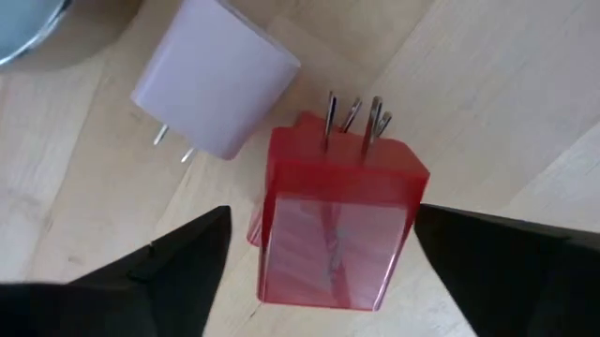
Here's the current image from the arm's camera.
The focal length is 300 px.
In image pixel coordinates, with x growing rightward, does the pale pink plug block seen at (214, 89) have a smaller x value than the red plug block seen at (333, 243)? yes
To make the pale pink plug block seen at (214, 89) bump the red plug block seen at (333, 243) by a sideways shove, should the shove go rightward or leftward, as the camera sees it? rightward
